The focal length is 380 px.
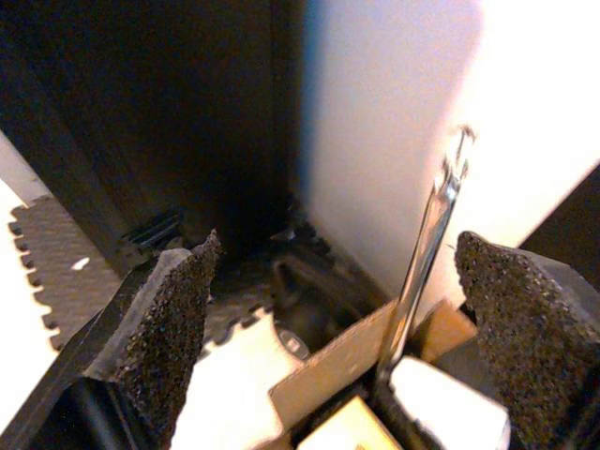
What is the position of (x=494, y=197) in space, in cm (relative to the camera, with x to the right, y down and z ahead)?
(22.5, -2.7, 44.1)

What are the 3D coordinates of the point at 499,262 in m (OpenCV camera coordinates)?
(0.046, 0.010, 0.088)

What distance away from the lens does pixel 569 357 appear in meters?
0.066

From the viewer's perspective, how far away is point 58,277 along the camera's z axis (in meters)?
0.898

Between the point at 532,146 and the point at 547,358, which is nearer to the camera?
the point at 547,358

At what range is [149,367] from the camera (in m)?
0.068

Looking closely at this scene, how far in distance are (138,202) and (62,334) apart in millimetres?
465

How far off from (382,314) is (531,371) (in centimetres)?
48.5

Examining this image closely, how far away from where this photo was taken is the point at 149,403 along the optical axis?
6.8 centimetres

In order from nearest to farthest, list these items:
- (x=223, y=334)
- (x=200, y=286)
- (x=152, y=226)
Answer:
1. (x=200, y=286)
2. (x=152, y=226)
3. (x=223, y=334)

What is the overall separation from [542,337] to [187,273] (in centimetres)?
7.2

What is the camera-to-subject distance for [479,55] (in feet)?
1.235

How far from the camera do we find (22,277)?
35.95 inches

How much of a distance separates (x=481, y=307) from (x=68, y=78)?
44.4 centimetres

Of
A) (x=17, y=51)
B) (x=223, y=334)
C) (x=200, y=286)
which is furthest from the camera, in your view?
(x=223, y=334)

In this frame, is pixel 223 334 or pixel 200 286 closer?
pixel 200 286

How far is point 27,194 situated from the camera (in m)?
0.991

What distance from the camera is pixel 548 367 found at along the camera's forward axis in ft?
0.233

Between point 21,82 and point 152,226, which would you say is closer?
point 21,82

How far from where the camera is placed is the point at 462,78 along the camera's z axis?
0.406 meters

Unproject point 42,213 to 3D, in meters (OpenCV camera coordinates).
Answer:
(-0.677, -0.018, 1.000)
